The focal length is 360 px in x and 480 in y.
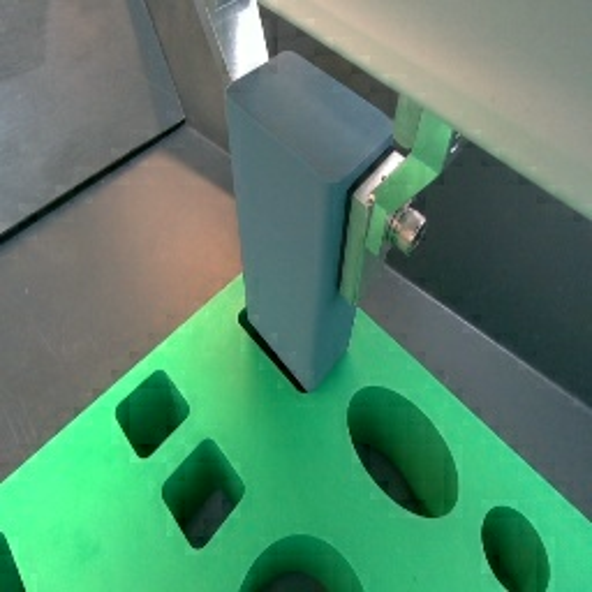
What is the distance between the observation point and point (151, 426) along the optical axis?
19.6 cm

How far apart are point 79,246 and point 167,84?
0.166 metres

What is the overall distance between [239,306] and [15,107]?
0.828 ft

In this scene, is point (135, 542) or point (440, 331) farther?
point (440, 331)

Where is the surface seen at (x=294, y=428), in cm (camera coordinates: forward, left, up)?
(17.0, -0.3, -4.7)

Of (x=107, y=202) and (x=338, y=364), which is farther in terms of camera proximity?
(x=107, y=202)

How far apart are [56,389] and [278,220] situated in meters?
0.184

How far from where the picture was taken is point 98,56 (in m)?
0.339

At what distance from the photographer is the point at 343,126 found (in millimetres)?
115

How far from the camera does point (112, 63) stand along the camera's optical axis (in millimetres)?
345

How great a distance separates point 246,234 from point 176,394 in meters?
0.076

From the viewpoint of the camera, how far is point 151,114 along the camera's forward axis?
363 mm

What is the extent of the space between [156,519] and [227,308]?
87mm

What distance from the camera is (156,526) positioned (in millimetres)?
145

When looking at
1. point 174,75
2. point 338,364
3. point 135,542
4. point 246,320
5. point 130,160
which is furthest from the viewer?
point 174,75

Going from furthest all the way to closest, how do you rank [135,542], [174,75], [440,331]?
[174,75], [440,331], [135,542]

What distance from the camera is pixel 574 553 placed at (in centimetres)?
14.8

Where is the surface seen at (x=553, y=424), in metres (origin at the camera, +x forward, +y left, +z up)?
(0.233, -0.172, -0.063)

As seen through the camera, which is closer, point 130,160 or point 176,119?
point 130,160

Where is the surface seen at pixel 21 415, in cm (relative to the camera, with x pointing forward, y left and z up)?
(21.7, 16.2, -5.4)

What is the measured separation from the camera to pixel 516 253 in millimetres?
236

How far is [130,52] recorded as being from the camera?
1.167ft

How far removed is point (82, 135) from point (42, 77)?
0.146 feet
